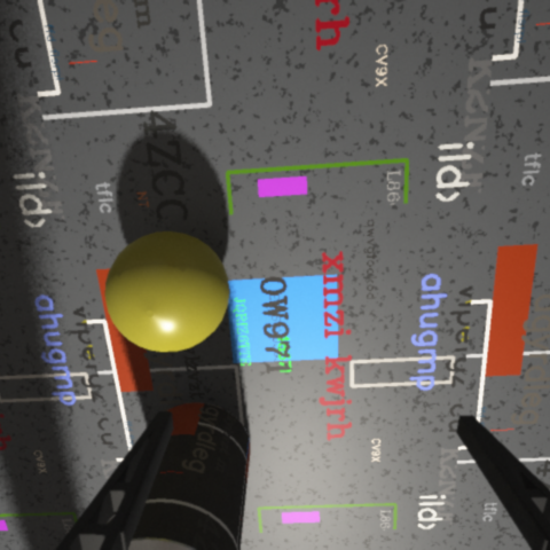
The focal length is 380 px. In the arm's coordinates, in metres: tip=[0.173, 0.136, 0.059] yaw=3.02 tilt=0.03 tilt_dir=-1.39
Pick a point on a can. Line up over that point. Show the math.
Can: pixel (197, 484)
Spot straight below the gripper: (295, 280)
Offset right in the image ≈ -0.053 m
Offset up in the image ≈ -0.092 m
Image right, in the arm's axes = (cos(yaw), sin(yaw)) = (cos(3.02), sin(3.02)) = (-0.993, 0.121)
Image up, in the arm's axes = (-sin(yaw), cos(yaw)) = (-0.121, -0.993)
Move = offset right * image right + offset up * image up = -0.053 * (-0.993, 0.121) + (-0.092) * (-0.121, -0.993) = (0.064, 0.085) m
New position = tip + move = (0.173, 0.136) + (0.064, 0.085) = (0.237, 0.221) m
Length of the move = sqrt(0.064^2 + 0.085^2) = 0.106 m
Already lined up (within 0.02 m)? 0.106 >= 0.02, so no
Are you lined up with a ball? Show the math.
Ball: pixel (166, 291)
Spot straight below the gripper: (295, 280)
Offset right in the image ≈ -0.064 m
Offset up in the image ≈ 0.013 m (measured parallel to the ground, though from here the point appears below the landing spot)
Image right, in the arm's axes = (cos(yaw), sin(yaw)) = (cos(3.02), sin(3.02)) = (-0.993, 0.121)
Image up, in the arm's axes = (-sin(yaw), cos(yaw)) = (-0.121, -0.993)
Move = offset right * image right + offset up * image up = -0.064 * (-0.993, 0.121) + 0.013 * (-0.121, -0.993) = (0.062, -0.021) m
New position = tip + move = (0.173, 0.136) + (0.062, -0.021) = (0.235, 0.115) m
Length of the move = sqrt(0.062^2 + (-0.021)^2) = 0.065 m
Lined up (within 0.02 m)? 0.065 >= 0.02, so no
